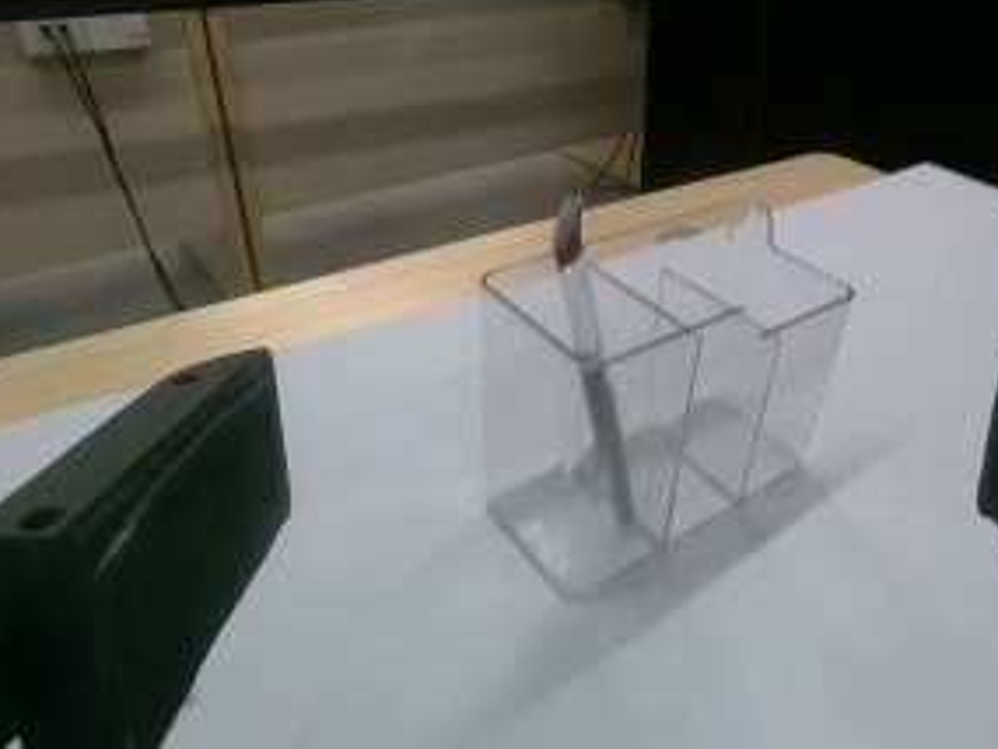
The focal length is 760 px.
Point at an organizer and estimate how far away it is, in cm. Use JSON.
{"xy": [744, 365], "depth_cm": 25.0}
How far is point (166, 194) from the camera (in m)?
1.34
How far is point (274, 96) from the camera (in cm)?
139.0
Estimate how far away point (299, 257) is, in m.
1.73
